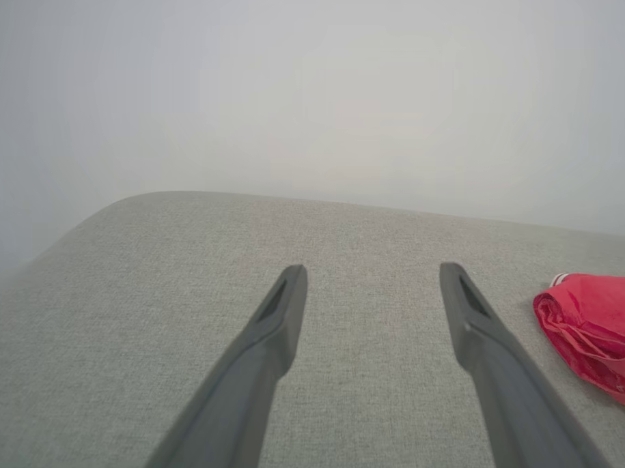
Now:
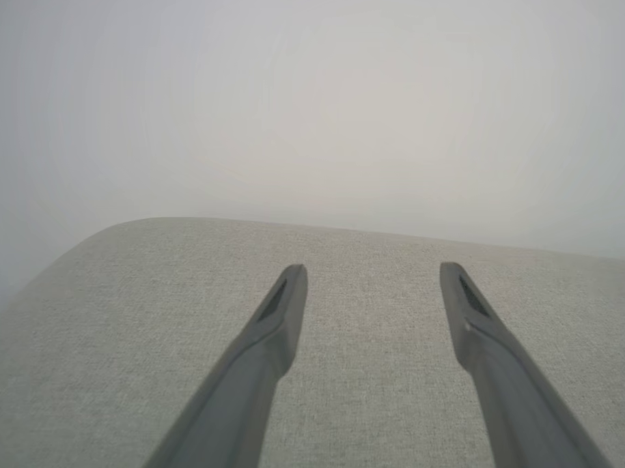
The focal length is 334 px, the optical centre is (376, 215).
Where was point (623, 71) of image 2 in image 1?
[601, 56]
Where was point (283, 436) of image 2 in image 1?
hidden
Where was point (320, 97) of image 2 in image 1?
[315, 80]
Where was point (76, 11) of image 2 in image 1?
[89, 0]
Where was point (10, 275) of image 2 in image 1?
[24, 252]
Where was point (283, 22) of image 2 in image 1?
[281, 9]
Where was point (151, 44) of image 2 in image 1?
[158, 30]
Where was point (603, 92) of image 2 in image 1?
[582, 76]
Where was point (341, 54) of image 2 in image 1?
[335, 40]
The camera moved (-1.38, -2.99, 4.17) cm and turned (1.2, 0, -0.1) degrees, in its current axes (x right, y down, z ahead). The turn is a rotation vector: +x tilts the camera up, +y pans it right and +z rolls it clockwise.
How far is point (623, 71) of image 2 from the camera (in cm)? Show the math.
Same point in image 1: (601, 56)
Lens distortion: too large to triangulate
Depth by eye: about 54.7 cm
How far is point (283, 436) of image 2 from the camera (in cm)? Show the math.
Same point in image 1: hidden, so can't triangulate
Depth by eye: about 20.1 cm
